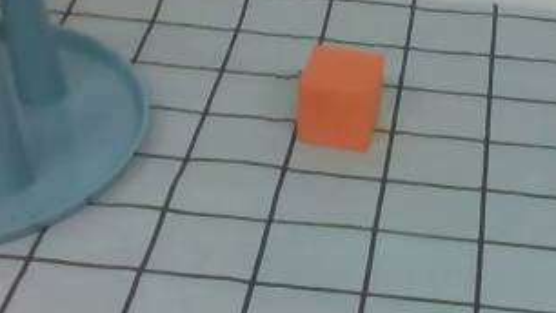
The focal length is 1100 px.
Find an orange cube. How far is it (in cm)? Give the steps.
Pixel: (340, 84)
Edges: (330, 147), (346, 50)
Span in the image = sqrt((346 - 330)^2 + (147 - 50)^2) = 98 px
Real span: about 4.9 cm
Distance from the camera = focal length * real span / span in the image = 1100 * 4.9 / 98 = 55.0 cm
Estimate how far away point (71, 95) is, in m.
0.564
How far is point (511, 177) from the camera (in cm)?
54.8
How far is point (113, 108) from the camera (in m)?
0.558
